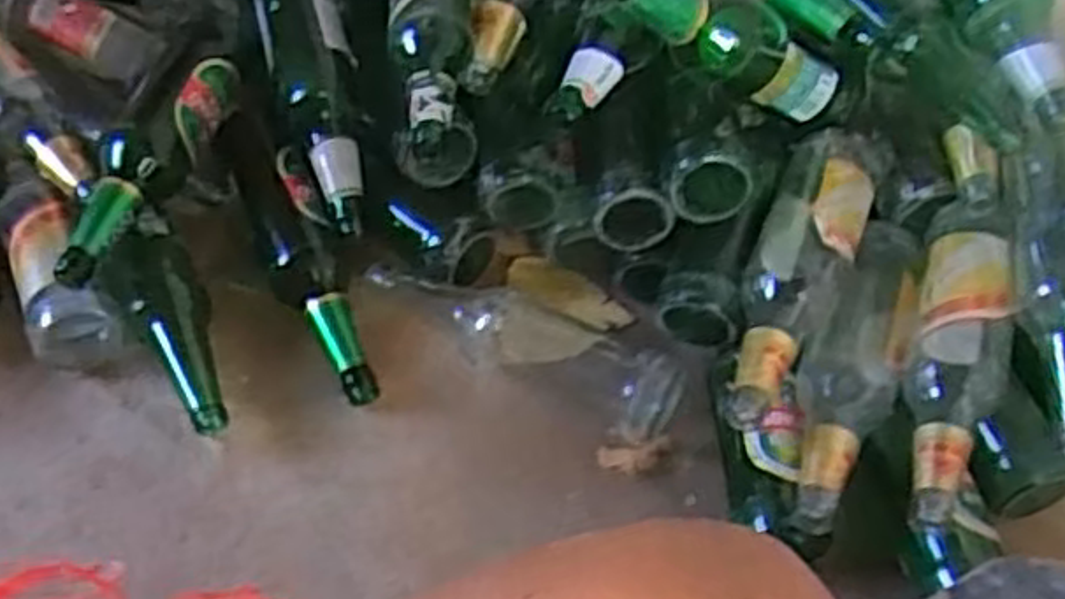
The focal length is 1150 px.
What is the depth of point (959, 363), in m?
0.795
